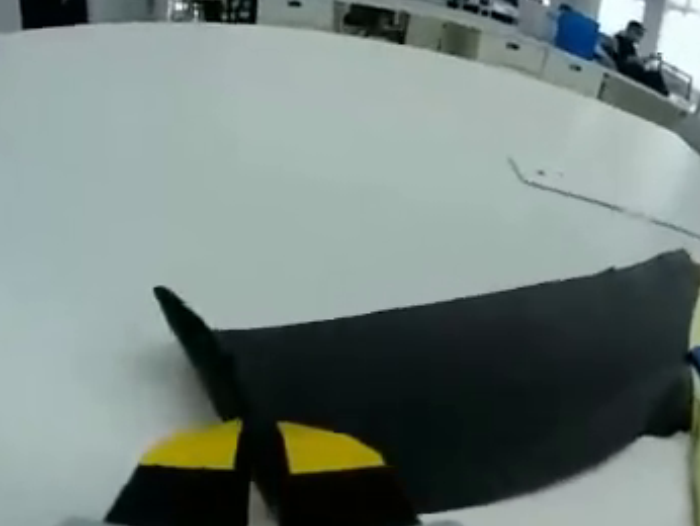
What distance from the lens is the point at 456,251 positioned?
301 mm

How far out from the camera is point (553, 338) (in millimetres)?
227

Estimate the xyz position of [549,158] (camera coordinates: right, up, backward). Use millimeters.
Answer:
(246, 119, -466)

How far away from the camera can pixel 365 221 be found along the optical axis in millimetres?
315

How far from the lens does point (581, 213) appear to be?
377 millimetres

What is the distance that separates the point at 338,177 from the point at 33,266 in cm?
24.9

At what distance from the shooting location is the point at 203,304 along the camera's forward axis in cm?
22.5

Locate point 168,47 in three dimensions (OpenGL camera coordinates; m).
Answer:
(-0.311, 0.394, -0.653)

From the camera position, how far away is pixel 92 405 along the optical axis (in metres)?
0.160

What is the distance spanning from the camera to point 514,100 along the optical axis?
653 millimetres

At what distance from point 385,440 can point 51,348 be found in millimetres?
169

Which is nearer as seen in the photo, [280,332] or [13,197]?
[280,332]

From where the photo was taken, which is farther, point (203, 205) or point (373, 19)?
point (373, 19)

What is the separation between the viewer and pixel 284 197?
0.326m

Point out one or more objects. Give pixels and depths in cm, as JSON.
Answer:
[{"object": "dark grey sleeve", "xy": [460, 367], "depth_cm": 20.2}]

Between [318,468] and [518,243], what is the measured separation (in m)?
0.274

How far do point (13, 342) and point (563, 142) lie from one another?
0.632m

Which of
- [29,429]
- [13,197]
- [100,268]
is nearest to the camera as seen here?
[29,429]
